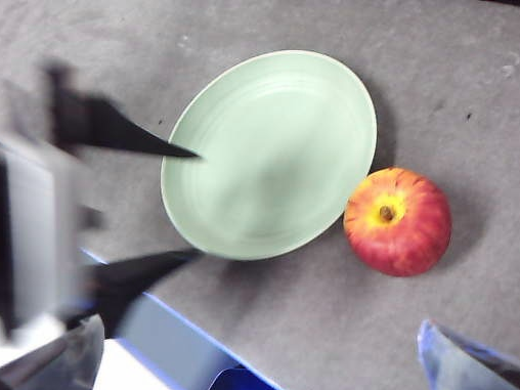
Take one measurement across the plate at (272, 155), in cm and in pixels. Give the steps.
Actual size ≈ 20.0 cm
Opposite edges: (205, 251), (329, 57)
Apparent size = sqrt((329 - 205)^2 + (251 - 57)^2) = 230 px
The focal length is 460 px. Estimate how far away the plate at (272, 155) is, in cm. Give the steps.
Distance from the camera = focal length * actual size / apparent size = 460 * 20.0 / 230 = 40.0 cm
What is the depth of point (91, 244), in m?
0.473
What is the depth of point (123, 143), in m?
0.320
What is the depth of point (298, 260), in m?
0.381
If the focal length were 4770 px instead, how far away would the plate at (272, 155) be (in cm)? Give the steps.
Distance from the camera = focal length * actual size / apparent size = 4770 * 20.0 / 230 = 414.8 cm
